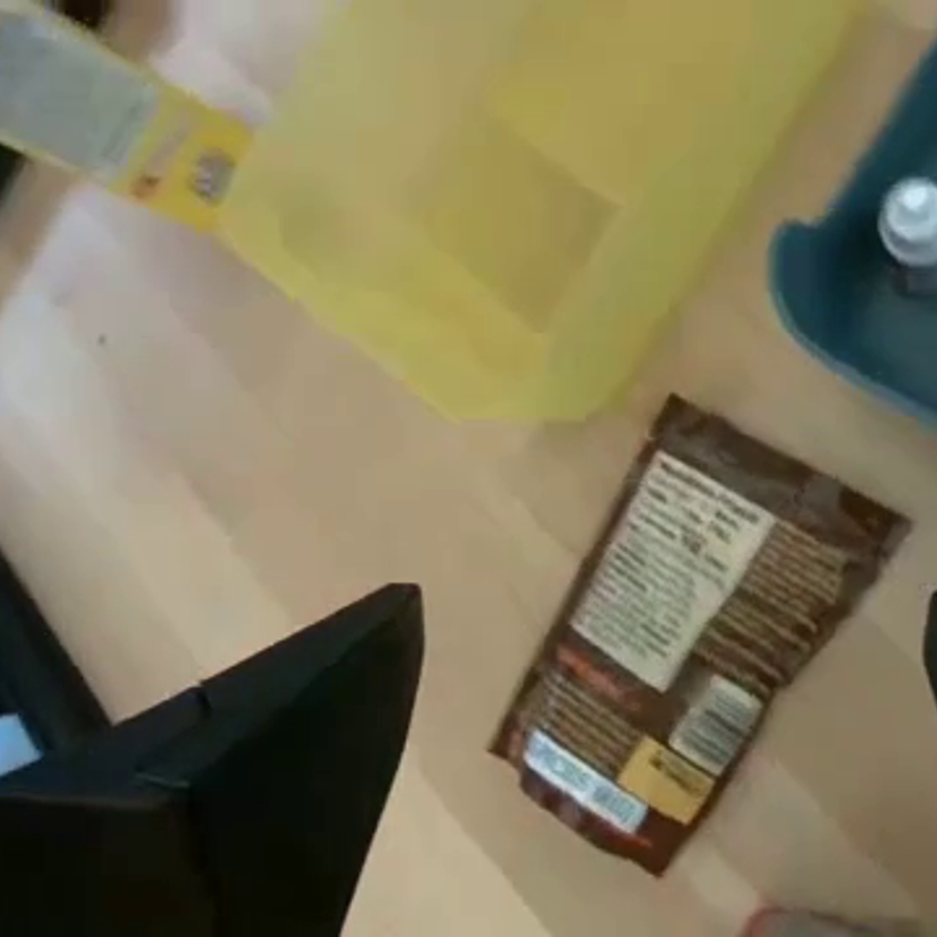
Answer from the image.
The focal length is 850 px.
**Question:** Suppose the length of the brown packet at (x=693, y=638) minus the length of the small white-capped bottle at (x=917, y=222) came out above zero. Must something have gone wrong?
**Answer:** No.

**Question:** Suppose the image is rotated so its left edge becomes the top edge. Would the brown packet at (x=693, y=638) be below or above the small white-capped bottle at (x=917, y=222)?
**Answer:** Above.

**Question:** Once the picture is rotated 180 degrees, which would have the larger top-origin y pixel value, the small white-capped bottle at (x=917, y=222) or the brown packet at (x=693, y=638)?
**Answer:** The small white-capped bottle.

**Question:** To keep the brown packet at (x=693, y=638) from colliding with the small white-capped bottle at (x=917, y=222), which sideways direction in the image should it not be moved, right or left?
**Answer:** Right.

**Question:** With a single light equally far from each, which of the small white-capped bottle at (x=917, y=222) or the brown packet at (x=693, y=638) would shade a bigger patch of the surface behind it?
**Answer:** The brown packet.

